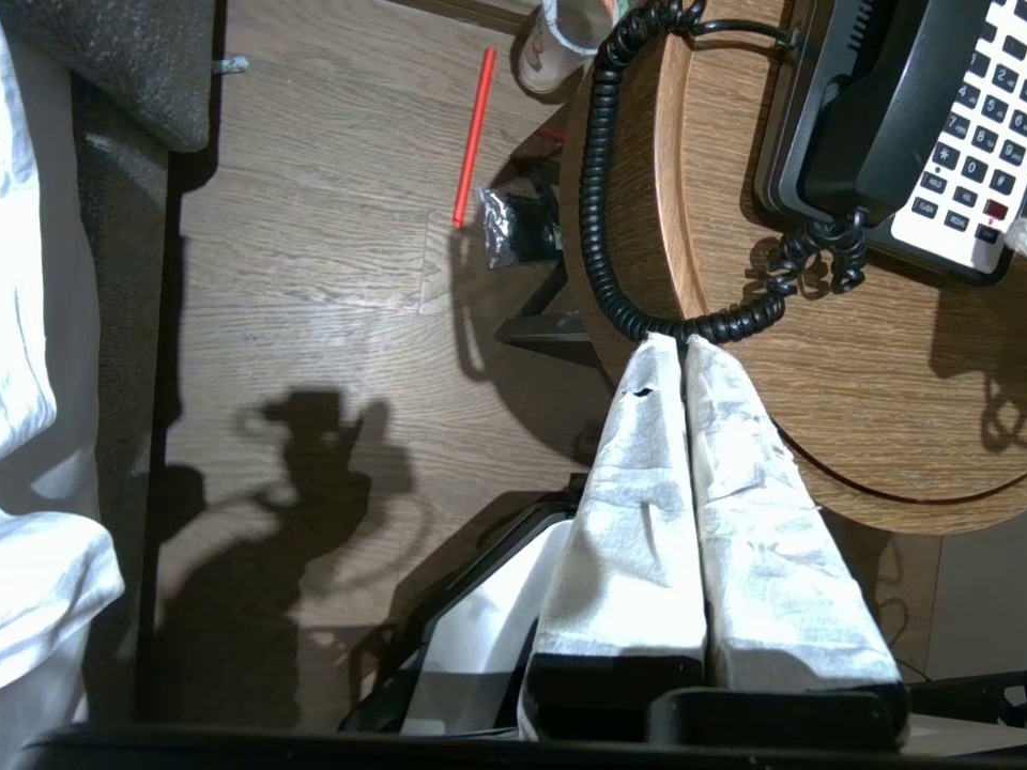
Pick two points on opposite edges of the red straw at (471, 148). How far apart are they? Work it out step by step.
Physical size ≈ 24.1 cm
Endpoints: (456, 228), (491, 47)
Size in the image = √((491 − 456)² + (228 − 47)²) = 184 px
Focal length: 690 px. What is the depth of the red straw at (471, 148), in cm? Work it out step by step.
Depth = focal length × physical size ÷ size in the image = 690 × 24.1 ÷ 184 = 90.4 cm
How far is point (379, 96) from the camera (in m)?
0.837
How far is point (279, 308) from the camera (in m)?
0.799
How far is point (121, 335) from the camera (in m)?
0.546
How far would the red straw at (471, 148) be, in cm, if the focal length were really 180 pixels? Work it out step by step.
Depth = focal length × physical size ÷ size in the image = 180 × 24.1 ÷ 184 = 23.6 cm
